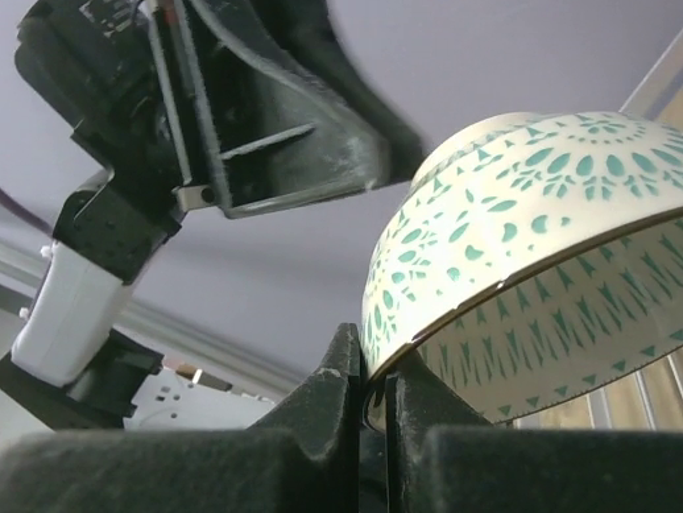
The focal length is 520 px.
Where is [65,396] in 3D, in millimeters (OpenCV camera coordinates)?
(-238, 121, 455)

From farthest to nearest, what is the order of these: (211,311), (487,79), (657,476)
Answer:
1. (211,311)
2. (487,79)
3. (657,476)

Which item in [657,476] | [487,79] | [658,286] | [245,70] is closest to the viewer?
[657,476]

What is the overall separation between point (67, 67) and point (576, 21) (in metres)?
0.460

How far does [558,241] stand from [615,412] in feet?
1.133

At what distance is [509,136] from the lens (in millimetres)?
116

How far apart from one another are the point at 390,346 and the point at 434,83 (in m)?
0.519

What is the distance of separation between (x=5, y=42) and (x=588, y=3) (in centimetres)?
63.9

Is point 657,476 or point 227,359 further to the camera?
point 227,359

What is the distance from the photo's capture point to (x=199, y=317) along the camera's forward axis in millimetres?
836

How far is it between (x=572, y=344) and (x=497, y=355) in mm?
26

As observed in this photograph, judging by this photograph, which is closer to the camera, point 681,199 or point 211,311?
point 681,199

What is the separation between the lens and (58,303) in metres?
0.393

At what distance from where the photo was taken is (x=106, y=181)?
306 mm

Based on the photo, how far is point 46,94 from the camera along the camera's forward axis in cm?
28.2

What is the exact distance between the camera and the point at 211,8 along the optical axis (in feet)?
0.598

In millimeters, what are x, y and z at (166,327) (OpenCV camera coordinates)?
(-275, 113, 835)

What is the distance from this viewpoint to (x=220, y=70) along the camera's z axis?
180mm

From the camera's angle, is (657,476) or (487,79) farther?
(487,79)

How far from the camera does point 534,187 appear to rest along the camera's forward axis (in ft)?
0.320

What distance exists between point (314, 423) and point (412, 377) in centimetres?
2.7

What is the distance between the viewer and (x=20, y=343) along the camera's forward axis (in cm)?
43.4

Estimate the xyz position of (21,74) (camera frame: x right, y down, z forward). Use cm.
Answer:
(-16.5, -9.4, 28.2)
